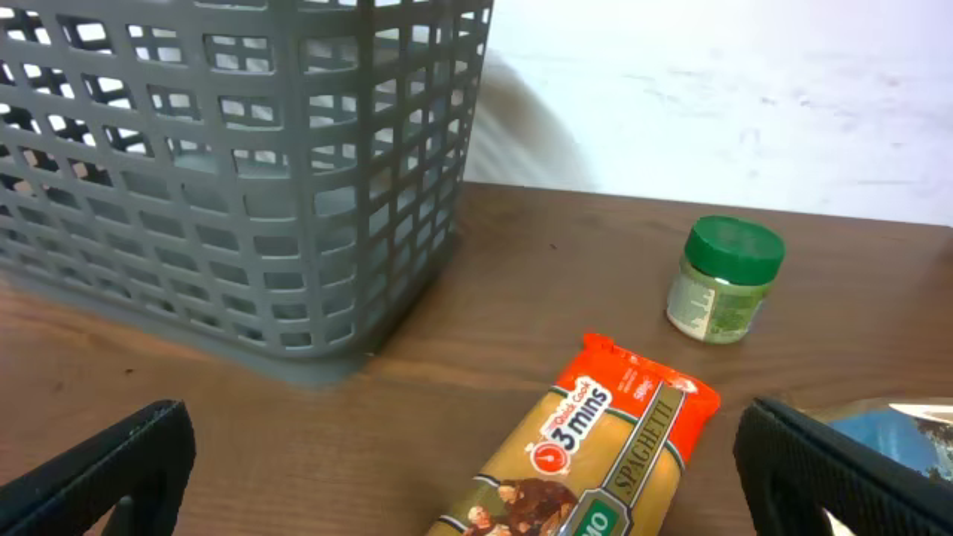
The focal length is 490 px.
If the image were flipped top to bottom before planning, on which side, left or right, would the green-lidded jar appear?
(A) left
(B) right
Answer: B
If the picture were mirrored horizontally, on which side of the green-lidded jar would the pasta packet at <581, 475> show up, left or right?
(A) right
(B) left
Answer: A
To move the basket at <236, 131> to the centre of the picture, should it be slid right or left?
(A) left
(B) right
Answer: B
